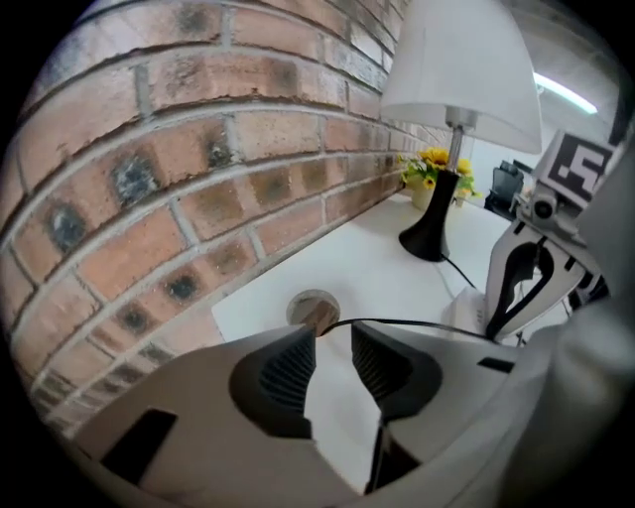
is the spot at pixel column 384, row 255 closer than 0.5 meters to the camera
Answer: yes
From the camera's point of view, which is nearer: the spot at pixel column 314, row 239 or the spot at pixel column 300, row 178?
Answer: the spot at pixel column 300, row 178
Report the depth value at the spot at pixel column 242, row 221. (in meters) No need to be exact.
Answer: 0.15 meters
